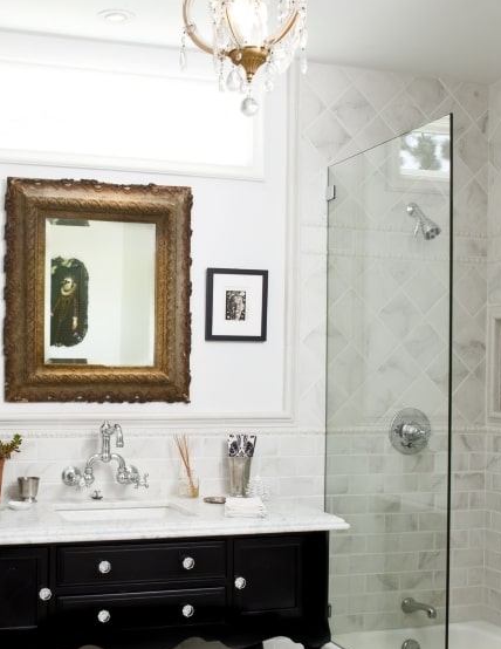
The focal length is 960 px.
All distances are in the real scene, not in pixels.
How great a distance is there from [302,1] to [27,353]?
179cm

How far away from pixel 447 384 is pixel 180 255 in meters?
1.13

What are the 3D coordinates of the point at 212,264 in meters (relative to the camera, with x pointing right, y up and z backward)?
(-0.14, 0.22, -3.60)

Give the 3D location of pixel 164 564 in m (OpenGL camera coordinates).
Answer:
(-0.26, -0.72, -2.87)

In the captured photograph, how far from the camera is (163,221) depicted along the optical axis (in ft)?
11.6

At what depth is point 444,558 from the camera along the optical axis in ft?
9.65

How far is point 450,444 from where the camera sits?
2.90 meters

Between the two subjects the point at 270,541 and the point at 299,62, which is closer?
the point at 270,541

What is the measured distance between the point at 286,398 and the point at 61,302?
93cm

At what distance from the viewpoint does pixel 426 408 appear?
305 cm

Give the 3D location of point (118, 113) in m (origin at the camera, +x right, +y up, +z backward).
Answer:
(-0.48, 0.76, -3.52)

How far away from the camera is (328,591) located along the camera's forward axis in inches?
129

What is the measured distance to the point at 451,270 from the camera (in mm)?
2883

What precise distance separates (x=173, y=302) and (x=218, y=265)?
235mm

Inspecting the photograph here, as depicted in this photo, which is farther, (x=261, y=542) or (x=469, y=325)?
(x=469, y=325)

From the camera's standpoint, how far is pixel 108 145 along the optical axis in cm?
349

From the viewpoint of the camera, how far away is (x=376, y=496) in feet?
11.0

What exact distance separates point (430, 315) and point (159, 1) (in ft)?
4.35

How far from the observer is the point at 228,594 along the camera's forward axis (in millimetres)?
2935

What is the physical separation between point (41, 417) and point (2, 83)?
3.87 feet
